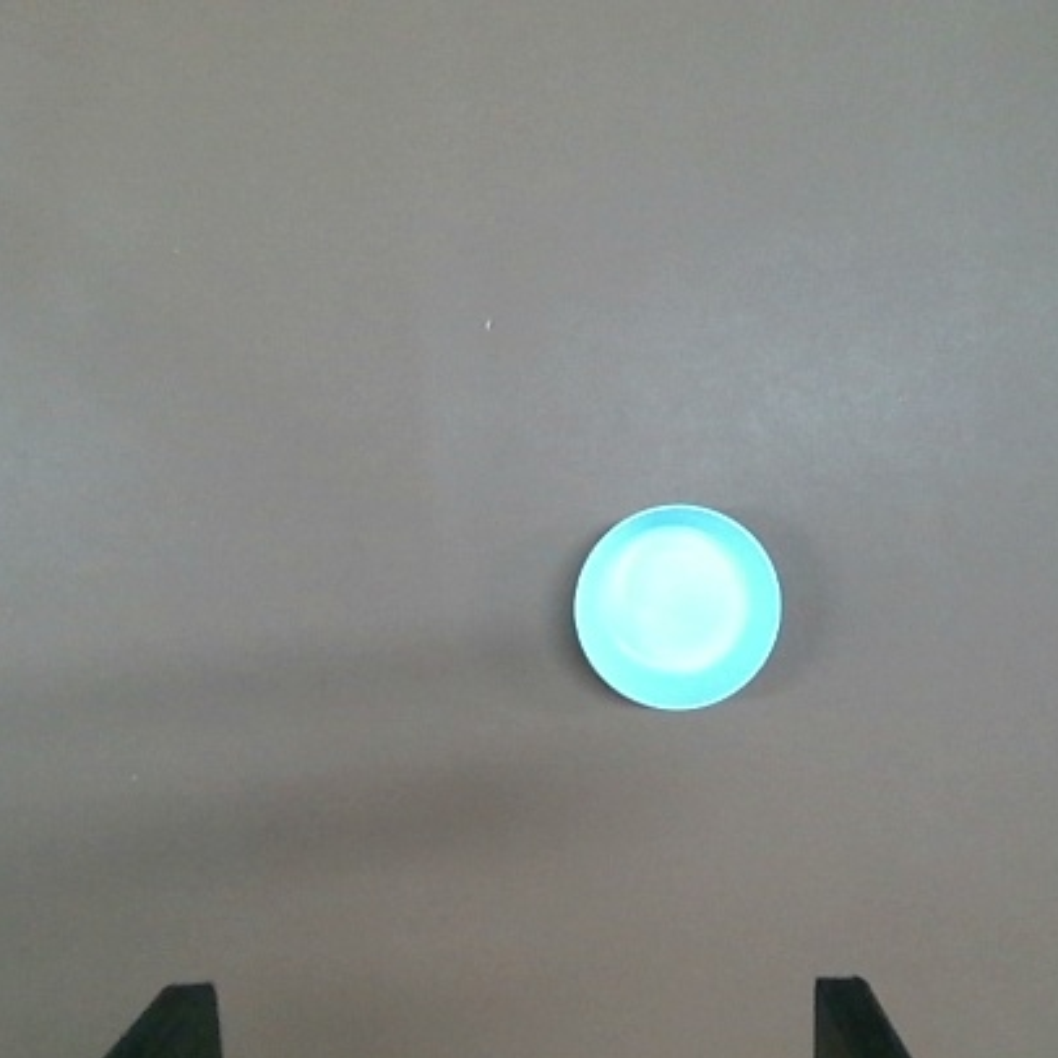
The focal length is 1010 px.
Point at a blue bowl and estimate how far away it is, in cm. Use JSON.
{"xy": [676, 611], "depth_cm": 62.8}
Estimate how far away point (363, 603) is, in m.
0.641
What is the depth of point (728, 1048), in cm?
66.8
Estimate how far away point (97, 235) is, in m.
0.617
